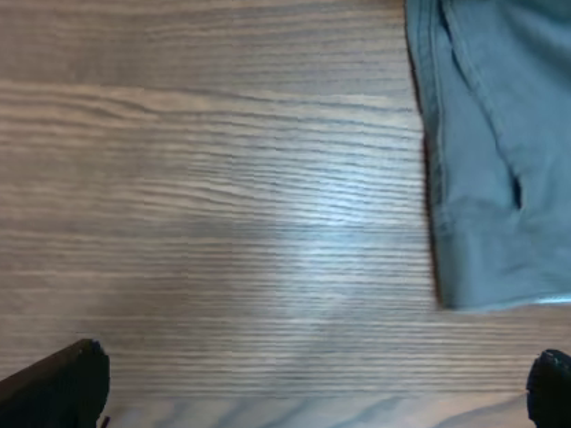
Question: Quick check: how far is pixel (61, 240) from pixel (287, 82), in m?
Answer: 0.143

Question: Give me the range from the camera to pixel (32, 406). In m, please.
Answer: 0.075

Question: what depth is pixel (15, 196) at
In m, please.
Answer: 0.233

